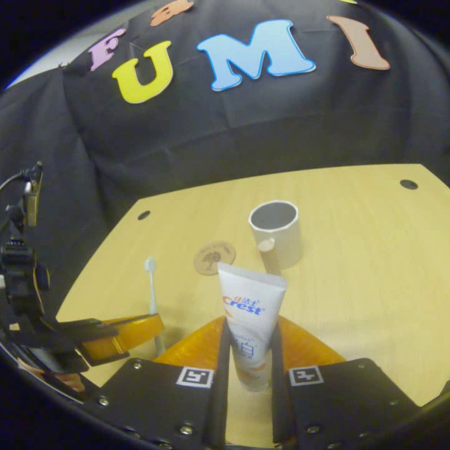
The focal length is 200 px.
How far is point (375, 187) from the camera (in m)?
0.44
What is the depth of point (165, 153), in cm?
74.9
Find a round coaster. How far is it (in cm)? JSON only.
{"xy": [217, 252], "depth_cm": 40.8}
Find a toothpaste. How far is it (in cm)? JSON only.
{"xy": [253, 289], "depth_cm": 10.0}
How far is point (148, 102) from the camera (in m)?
0.59
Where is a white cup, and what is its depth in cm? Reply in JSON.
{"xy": [275, 214], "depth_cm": 33.3}
